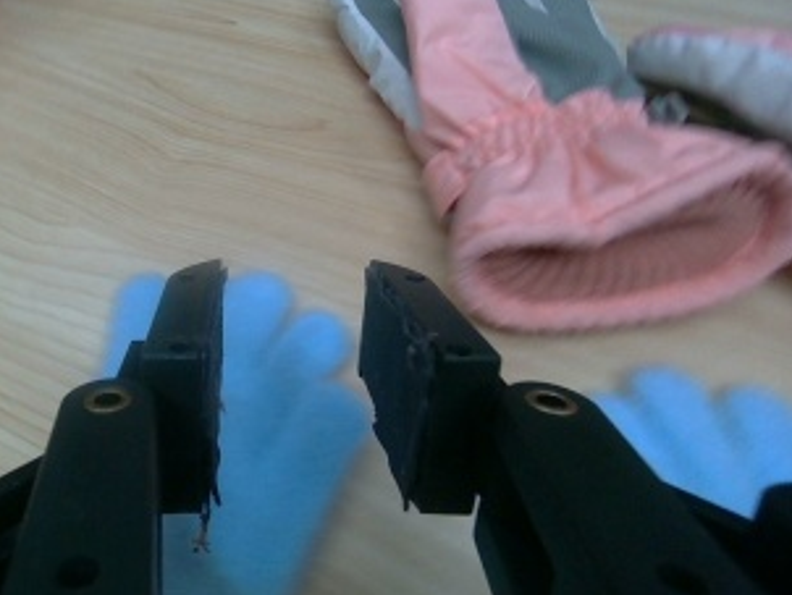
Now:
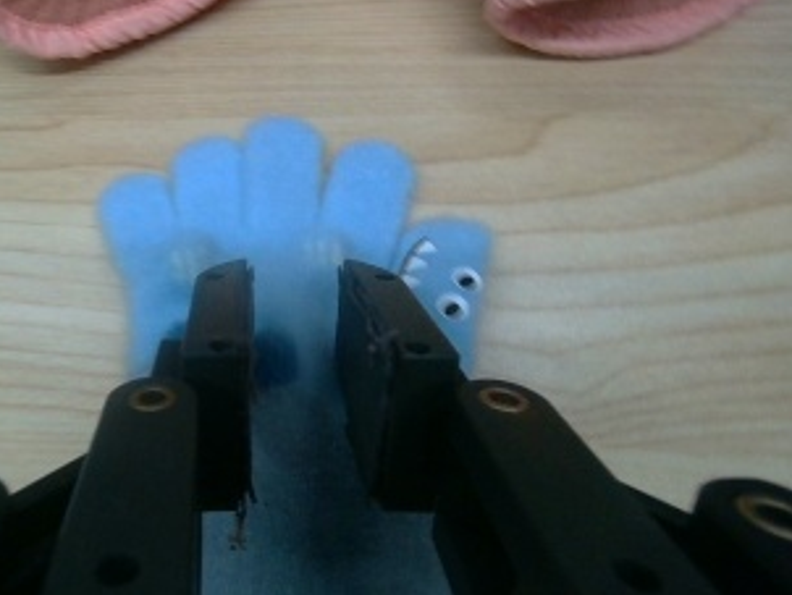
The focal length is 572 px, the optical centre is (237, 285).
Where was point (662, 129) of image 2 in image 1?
out of view
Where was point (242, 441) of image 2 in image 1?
on the gripper
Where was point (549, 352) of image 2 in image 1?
out of view
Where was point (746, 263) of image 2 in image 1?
out of view
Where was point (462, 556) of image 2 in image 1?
on the gripper
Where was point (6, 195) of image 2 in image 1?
hidden
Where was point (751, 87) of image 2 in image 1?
out of view
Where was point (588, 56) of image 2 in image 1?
out of view
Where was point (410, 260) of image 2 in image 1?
out of view
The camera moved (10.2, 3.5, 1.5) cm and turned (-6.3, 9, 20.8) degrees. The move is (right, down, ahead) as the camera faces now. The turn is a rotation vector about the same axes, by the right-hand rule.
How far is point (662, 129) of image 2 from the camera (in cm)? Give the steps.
In image 1: out of view, so can't triangulate
Depth by eye ≈ 14.3 cm
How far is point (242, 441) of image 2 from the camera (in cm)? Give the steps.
In image 1: it moves with the camera, so can't triangulate
Depth by eye ≈ 7.5 cm
